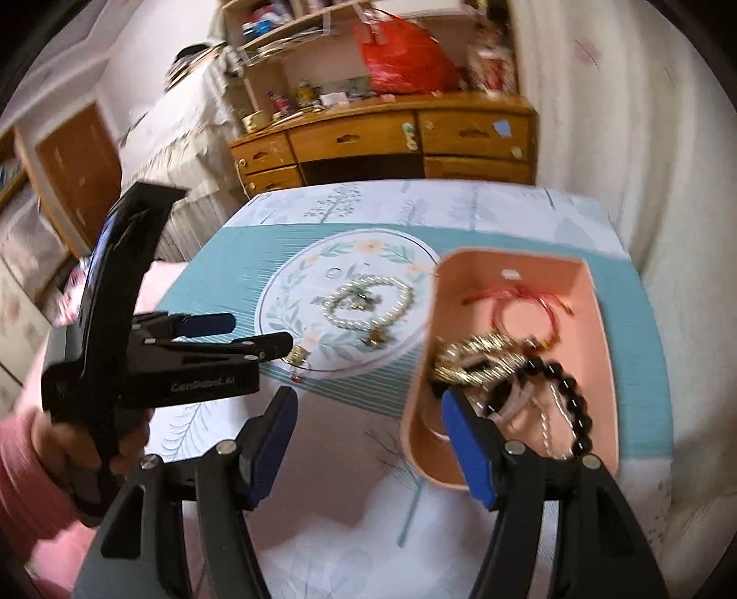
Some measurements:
The depth of point x=526, y=531 is 4cm.
From the lens, point x=412, y=117 is about 68cm away.
The estimated depth of point x=152, y=224 from the camera is 10cm.
Point x=423, y=372 has a depth from the camera of 16cm.
